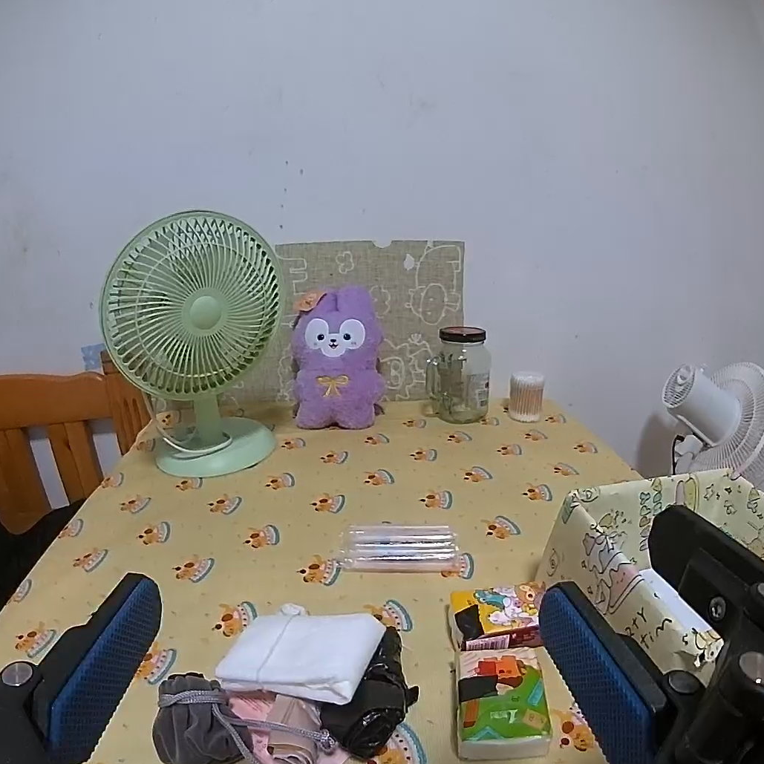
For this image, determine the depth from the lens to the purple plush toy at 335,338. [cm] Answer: 67.8
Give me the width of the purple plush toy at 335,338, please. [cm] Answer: 12.3
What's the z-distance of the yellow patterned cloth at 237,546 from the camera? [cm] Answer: 43.2
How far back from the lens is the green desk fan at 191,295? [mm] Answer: 448
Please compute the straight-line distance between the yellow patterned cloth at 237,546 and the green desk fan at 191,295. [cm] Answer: 26.5
